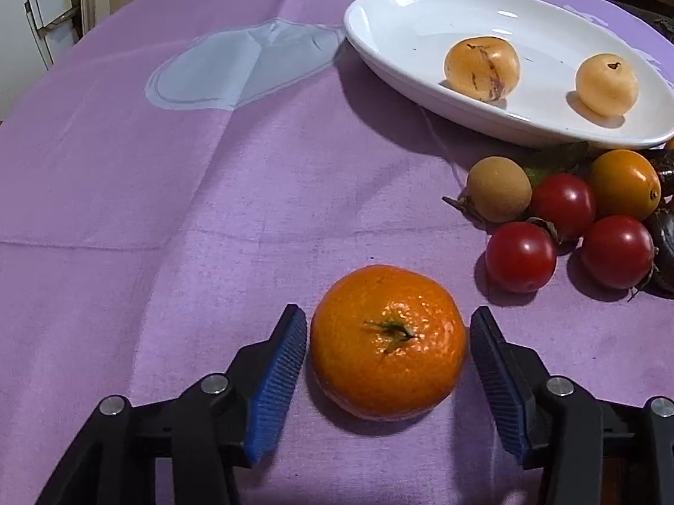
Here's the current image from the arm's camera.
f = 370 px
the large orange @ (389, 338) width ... 0.043 meters
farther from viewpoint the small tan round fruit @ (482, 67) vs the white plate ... the white plate
